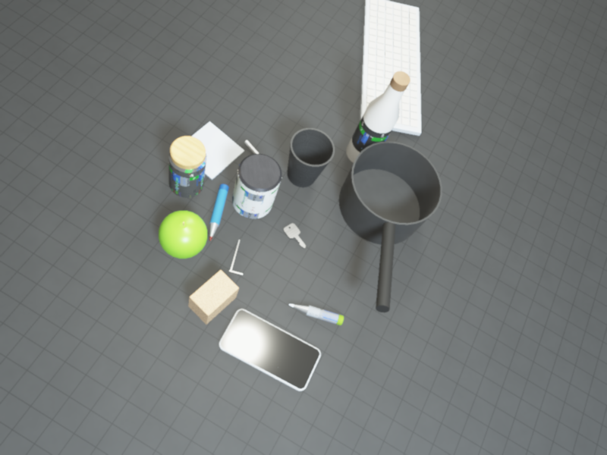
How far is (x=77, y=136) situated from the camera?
103.4 cm

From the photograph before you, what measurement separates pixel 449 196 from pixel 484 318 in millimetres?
251

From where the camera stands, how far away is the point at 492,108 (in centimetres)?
127.6

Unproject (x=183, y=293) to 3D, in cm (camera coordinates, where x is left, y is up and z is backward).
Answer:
(19.9, -11.0, -95.3)

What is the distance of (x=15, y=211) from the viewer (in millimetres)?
952

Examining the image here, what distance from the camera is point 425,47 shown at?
1314mm

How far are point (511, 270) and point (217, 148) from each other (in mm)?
609

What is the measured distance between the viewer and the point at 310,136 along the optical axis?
1.04m

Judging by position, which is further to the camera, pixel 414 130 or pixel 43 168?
pixel 414 130

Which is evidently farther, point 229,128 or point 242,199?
point 229,128

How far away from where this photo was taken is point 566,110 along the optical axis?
52.06 inches

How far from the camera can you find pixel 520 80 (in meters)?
1.33

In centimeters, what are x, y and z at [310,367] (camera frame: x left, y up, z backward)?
(-1.2, -22.9, -93.6)

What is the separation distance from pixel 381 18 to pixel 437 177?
0.47 metres

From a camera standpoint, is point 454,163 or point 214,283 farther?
point 454,163

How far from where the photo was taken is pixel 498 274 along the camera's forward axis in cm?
109.6

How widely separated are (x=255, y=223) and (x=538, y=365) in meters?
0.57
